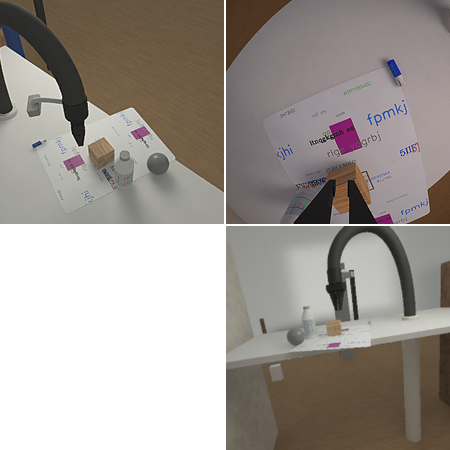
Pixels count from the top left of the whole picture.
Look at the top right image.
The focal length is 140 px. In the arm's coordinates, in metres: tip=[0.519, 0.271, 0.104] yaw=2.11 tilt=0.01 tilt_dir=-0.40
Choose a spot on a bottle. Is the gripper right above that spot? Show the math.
Bottle: at (297, 205)
Spot straight below the gripper: (345, 152)
Offset right in the picture ≈ -0.089 m
Offset up in the picture ≈ -0.095 m
Picture right, in the arm's axes = (cos(yaw), sin(yaw)) = (cos(2.11), sin(2.11)) = (-0.513, 0.858)
Picture up, in the arm's axes = (-sin(yaw), cos(yaw)) = (-0.858, -0.513)
Move = offset right * picture right + offset up * picture up = -0.089 * (-0.513, 0.858) + (-0.095) * (-0.858, -0.513) = (0.127, -0.028) m
Goal = tip + move = (0.519, 0.271) + (0.127, -0.028) = (0.646, 0.243) m
Distance to move = sqrt(0.127^2 + (-0.028)^2) = 0.130 m
Lined up (within 0.02 m)? 0.130 >= 0.02, so no
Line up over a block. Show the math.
Block: at (342, 186)
Spot straight below the gripper: (345, 152)
Offset right in the picture ≈ -0.002 m
Offset up in the picture ≈ -0.035 m
Picture right, in the arm's axes = (cos(yaw), sin(yaw)) = (cos(2.11), sin(2.11)) = (-0.513, 0.858)
Picture up, in the arm's axes = (-sin(yaw), cos(yaw)) = (-0.858, -0.513)
Move = offset right * picture right + offset up * picture up = -0.002 * (-0.513, 0.858) + (-0.035) * (-0.858, -0.513) = (0.031, 0.016) m
Goal = tip + move = (0.519, 0.271) + (0.031, 0.016) = (0.550, 0.287) m
Distance to move = sqrt(0.031^2 + 0.016^2) = 0.035 m
Already lined up (within 0.02 m)? 0.035 >= 0.02, so no
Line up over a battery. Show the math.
Battery: at (396, 72)
Spot straight below the gripper: (345, 152)
Offset right in the picture ≈ 0.092 m
Offset up in the picture ≈ 0.150 m
Picture right, in the arm's axes = (cos(yaw), sin(yaw)) = (cos(2.11), sin(2.11)) = (-0.513, 0.858)
Picture up, in the arm's axes = (-sin(yaw), cos(yaw)) = (-0.858, -0.513)
Move = offset right * picture right + offset up * picture up = 0.092 * (-0.513, 0.858) + 0.150 * (-0.858, -0.513) = (-0.176, 0.002) m
Goal = tip + move = (0.519, 0.271) + (-0.176, 0.002) = (0.343, 0.273) m
Distance to move = sqrt((-0.176)^2 + 0.002^2) = 0.176 m
Already lined up (within 0.02 m)? 0.176 >= 0.02, so no
